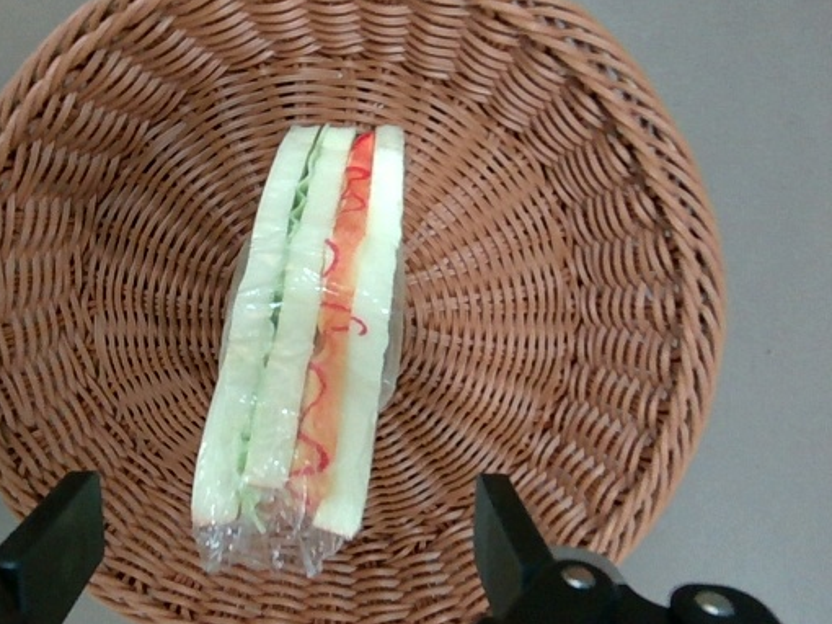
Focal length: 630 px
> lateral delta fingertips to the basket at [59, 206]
left 10.3 cm
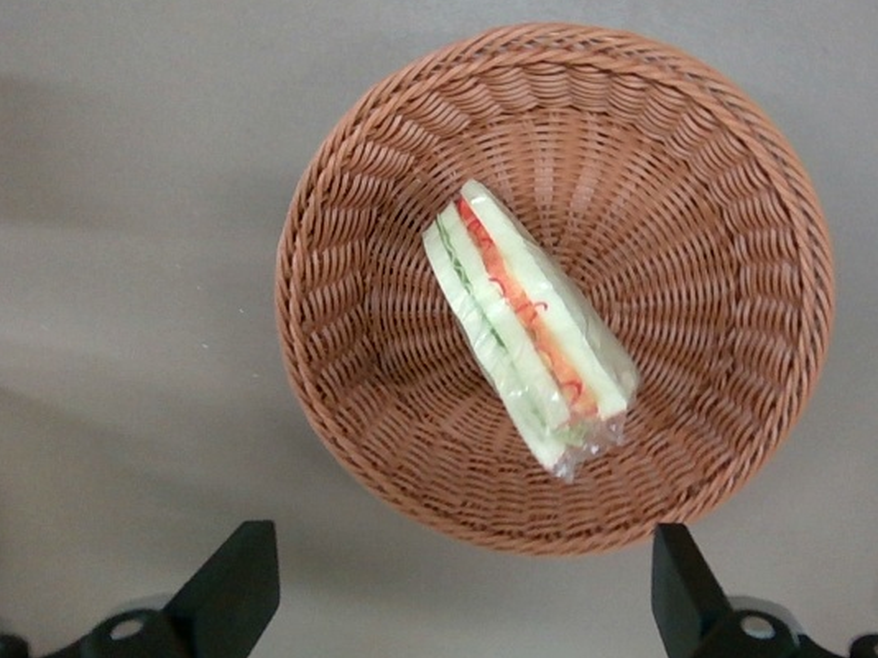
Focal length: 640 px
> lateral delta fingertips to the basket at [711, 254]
right 12.5 cm
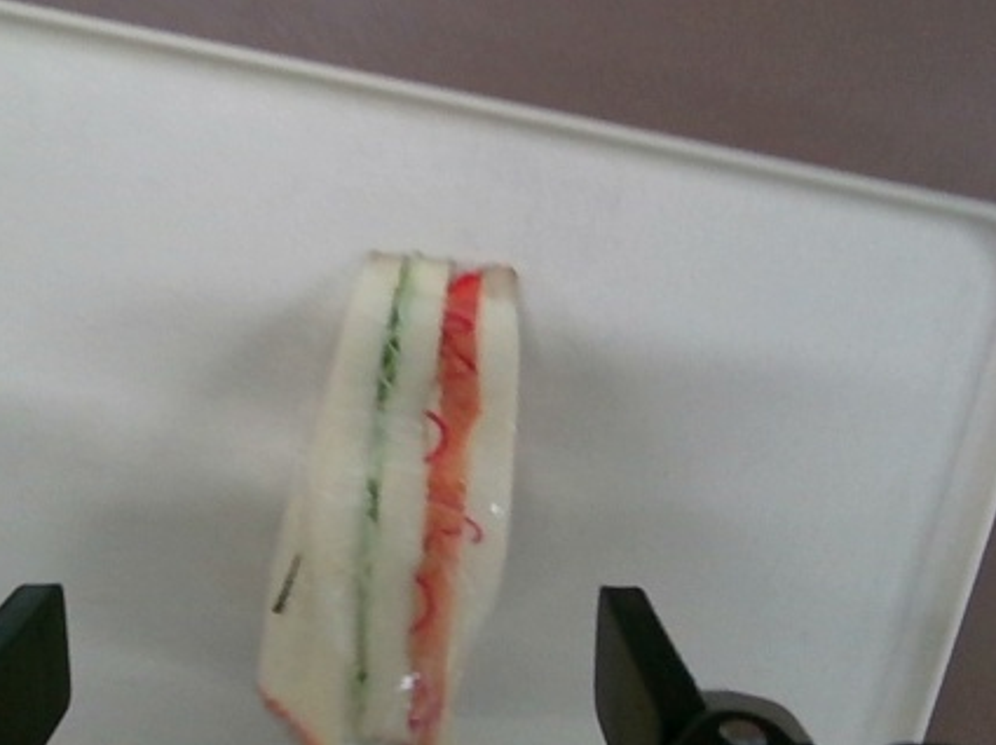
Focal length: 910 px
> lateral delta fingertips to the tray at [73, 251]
left 8.7 cm
